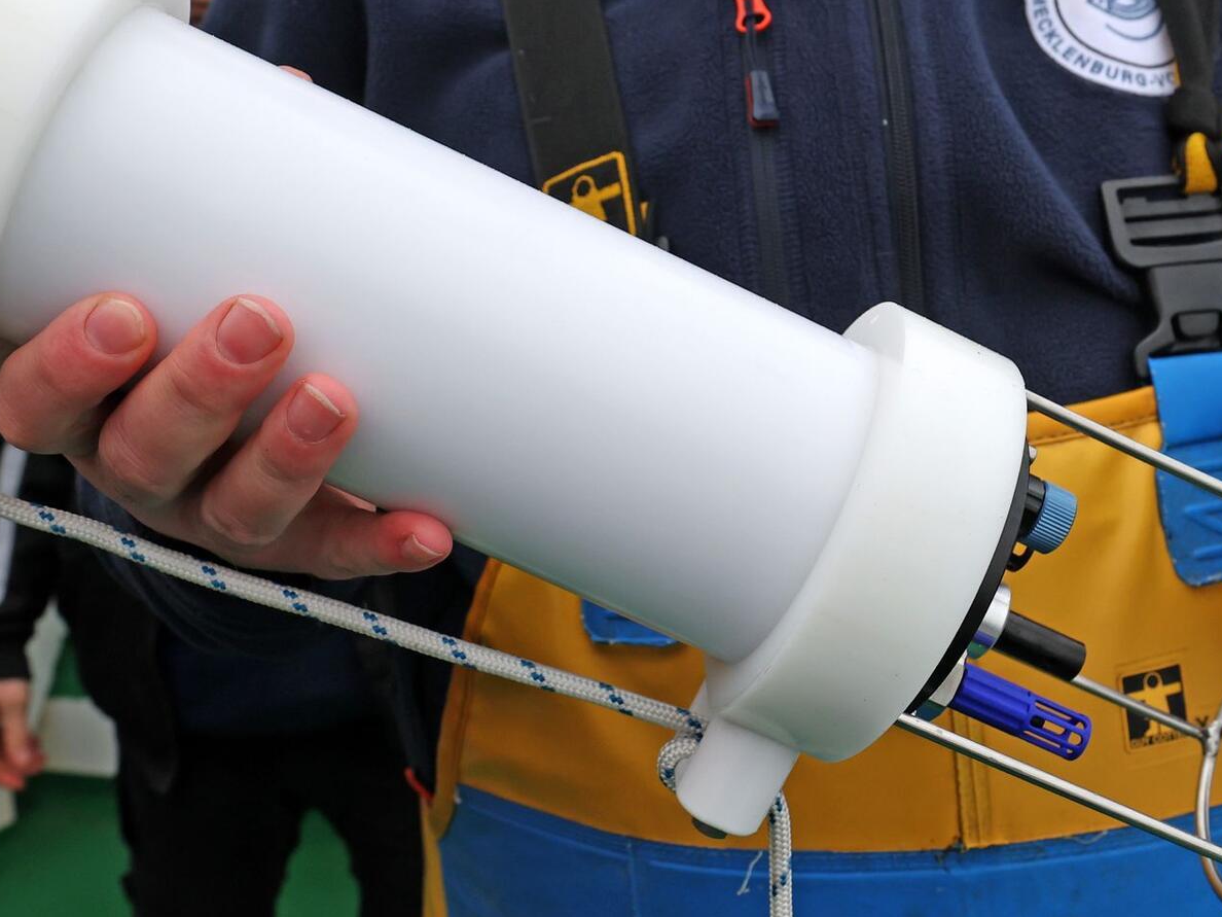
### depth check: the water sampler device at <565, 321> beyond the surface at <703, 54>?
no

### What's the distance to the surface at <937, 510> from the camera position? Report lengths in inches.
That's 17.1 inches.

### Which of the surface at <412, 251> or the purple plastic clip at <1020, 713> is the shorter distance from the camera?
The surface at <412, 251>, it seems.

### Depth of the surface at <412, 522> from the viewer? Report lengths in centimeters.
Estimated at 45.6 centimeters.

